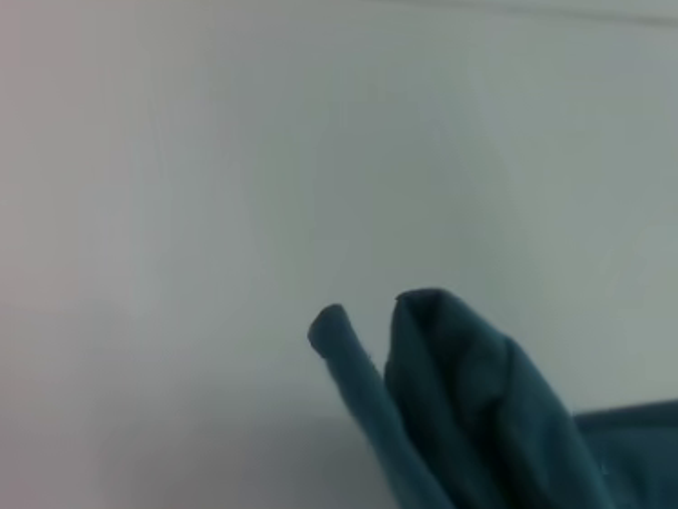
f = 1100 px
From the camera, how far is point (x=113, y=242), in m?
approx. 0.348m
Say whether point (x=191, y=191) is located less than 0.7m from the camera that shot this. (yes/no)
yes
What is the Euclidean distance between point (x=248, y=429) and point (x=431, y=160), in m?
approx. 0.139m
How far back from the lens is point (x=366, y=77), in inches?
approx. 16.9in
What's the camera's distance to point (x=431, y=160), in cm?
approx. 41.7cm
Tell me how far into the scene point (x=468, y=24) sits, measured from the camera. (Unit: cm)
approx. 46.8cm
